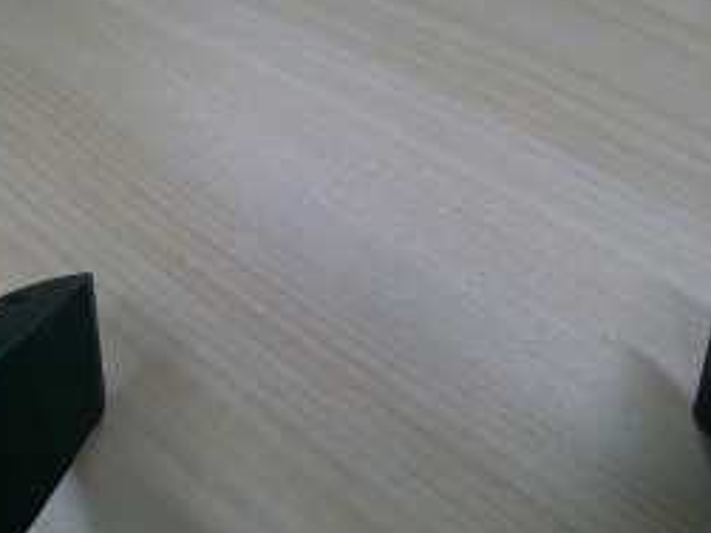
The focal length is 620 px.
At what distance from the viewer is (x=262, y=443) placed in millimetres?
97

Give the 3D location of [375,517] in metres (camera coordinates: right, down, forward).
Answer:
(0.003, 0.037, 0.093)

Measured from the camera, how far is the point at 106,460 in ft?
0.311

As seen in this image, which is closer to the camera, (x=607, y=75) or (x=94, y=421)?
(x=94, y=421)

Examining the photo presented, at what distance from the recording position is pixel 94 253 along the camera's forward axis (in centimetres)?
10.9

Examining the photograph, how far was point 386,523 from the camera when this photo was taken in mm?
93

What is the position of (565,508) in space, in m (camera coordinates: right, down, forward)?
(0.031, 0.036, 0.094)

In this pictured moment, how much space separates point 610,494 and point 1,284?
10.6 cm

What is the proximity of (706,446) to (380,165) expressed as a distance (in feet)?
0.236

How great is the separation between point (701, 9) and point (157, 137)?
0.122 m

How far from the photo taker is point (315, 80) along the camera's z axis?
0.127m

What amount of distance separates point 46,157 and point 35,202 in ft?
0.033

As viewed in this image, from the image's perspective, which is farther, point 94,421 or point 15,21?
point 15,21

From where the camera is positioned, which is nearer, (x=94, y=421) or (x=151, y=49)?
(x=94, y=421)

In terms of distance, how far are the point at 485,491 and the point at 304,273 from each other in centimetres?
4.6

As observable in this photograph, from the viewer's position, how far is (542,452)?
3.85 inches

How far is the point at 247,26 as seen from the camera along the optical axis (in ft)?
0.434

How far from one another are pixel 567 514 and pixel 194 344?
0.064 m

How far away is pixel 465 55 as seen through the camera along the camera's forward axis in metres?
0.131

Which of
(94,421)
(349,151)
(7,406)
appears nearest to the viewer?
(7,406)

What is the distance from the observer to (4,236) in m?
0.110

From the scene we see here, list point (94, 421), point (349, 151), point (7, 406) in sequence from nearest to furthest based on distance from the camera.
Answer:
1. point (7, 406)
2. point (94, 421)
3. point (349, 151)

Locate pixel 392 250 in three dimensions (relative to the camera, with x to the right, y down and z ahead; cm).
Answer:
(0.6, -0.3, 11.1)
